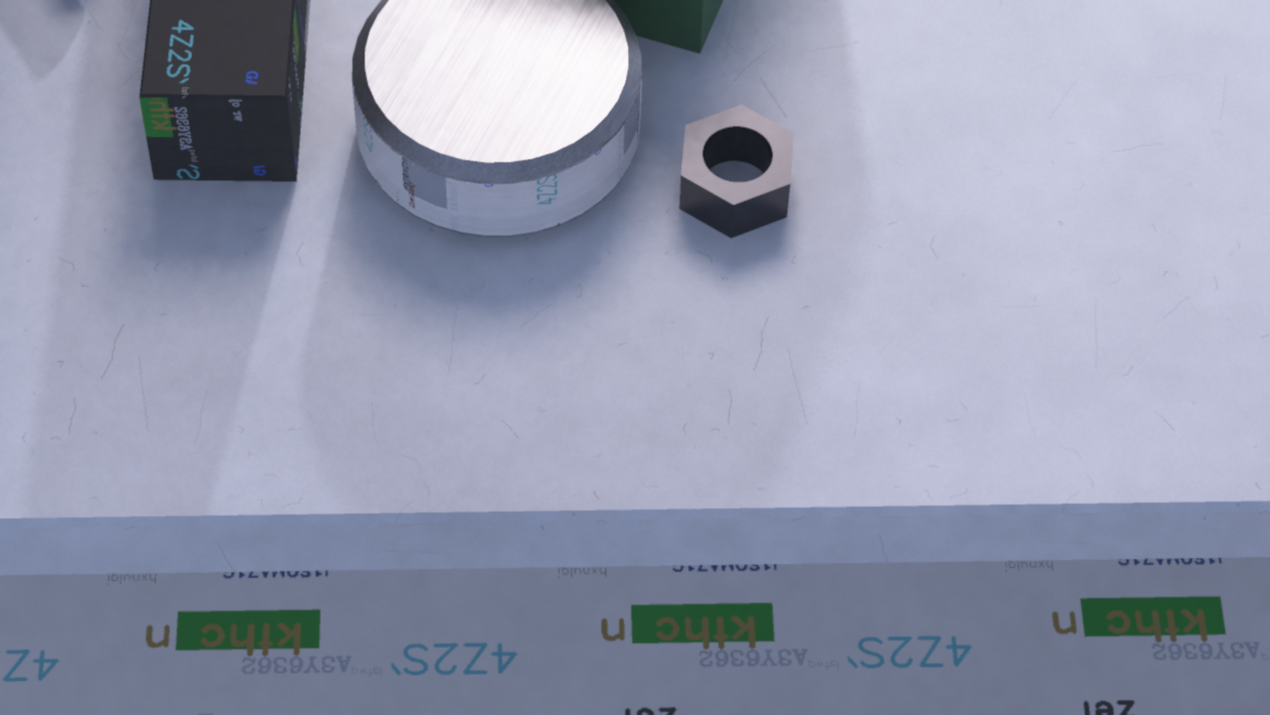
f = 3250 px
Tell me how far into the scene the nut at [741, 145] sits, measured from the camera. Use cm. Its depth is about 97 cm.
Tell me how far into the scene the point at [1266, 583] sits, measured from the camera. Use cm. Its depth is about 190 cm.
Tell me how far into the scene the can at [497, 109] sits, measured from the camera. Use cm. Its depth is about 94 cm.
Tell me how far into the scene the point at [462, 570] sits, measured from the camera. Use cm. Its depth is about 189 cm.
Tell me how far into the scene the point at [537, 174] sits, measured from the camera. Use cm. Its depth is about 93 cm.
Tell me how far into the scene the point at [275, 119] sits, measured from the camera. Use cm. Its depth is about 94 cm.
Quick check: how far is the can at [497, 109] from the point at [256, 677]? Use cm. That's roughly 96 cm.
